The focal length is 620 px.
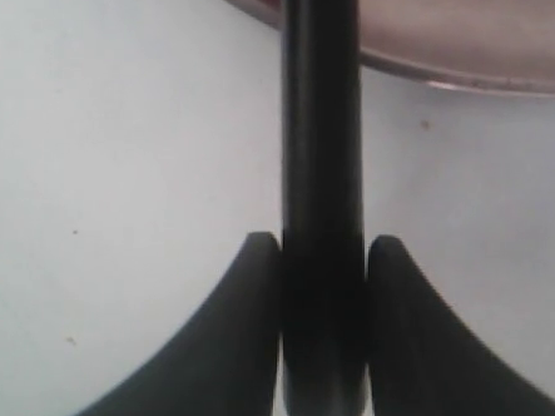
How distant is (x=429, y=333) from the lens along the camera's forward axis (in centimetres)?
8.4

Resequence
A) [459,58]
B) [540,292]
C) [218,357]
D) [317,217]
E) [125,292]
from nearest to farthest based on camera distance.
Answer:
[218,357], [317,217], [459,58], [540,292], [125,292]

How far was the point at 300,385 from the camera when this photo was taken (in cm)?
7.5

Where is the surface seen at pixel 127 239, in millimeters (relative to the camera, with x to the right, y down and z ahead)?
(-42, 9, 179)

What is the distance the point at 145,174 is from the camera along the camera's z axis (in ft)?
0.564

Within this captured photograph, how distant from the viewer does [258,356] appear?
0.082 metres

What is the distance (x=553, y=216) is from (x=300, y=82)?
84 millimetres

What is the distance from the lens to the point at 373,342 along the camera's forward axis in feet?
0.276

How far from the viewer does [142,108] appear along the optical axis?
0.545ft

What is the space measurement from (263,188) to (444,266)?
0.172 ft

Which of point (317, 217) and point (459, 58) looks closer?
point (317, 217)

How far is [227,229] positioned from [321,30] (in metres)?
0.078

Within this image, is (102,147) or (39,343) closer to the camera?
(102,147)

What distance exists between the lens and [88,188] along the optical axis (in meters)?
0.177

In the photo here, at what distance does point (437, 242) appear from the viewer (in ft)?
0.533

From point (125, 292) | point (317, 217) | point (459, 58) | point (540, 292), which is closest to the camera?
point (317, 217)

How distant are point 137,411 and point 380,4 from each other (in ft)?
0.318

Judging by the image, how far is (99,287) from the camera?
18.6cm

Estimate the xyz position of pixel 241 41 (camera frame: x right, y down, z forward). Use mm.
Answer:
(-9, -42, 155)

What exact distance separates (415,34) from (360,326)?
0.234ft

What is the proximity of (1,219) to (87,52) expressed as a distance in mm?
56

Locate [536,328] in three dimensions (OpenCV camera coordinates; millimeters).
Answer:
(69, 32, 165)

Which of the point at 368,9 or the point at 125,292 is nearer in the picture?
the point at 368,9
